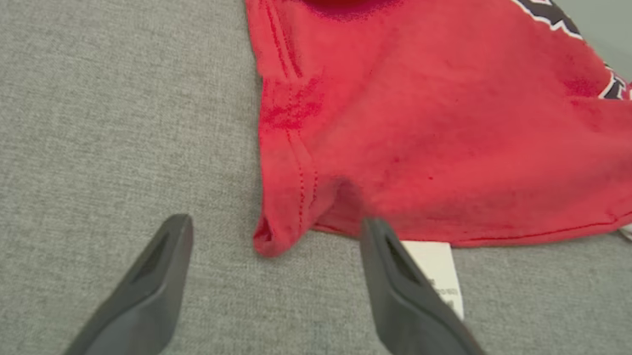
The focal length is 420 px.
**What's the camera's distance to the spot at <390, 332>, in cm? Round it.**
about 8 cm

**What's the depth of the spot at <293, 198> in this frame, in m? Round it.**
about 0.14 m

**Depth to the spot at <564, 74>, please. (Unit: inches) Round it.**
about 10 in

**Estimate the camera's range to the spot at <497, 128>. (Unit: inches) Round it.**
about 8 in

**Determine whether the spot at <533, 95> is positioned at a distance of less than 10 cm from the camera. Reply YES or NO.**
NO

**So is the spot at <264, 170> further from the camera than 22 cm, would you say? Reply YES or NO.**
NO

